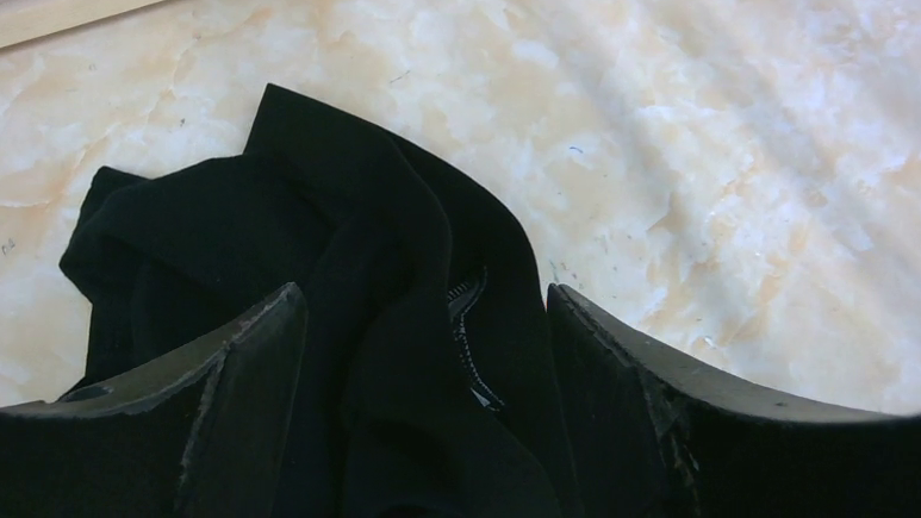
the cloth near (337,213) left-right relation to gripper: Left.
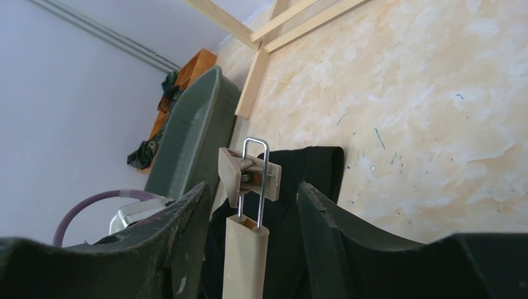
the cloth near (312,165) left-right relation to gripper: Right.
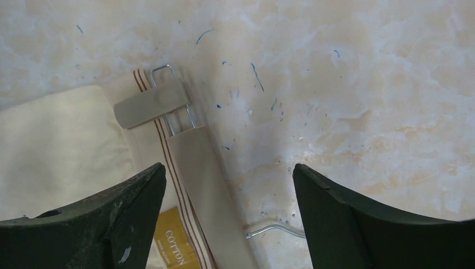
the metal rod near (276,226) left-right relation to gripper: Right.
